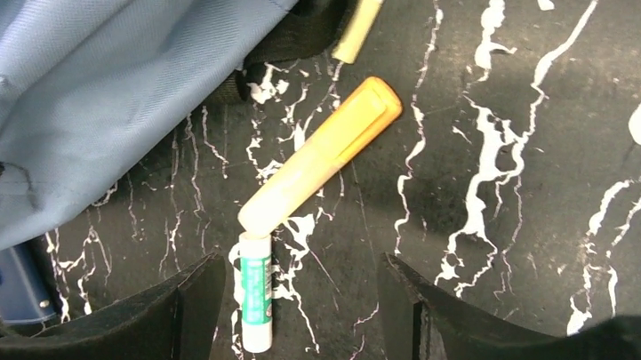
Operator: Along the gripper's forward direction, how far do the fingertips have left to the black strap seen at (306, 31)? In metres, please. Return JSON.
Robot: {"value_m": 0.112}
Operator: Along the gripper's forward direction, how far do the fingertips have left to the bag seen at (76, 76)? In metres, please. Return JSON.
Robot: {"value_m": 0.076}
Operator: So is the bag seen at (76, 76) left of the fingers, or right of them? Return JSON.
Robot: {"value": "left"}
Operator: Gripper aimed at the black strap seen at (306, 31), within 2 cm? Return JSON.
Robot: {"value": false}
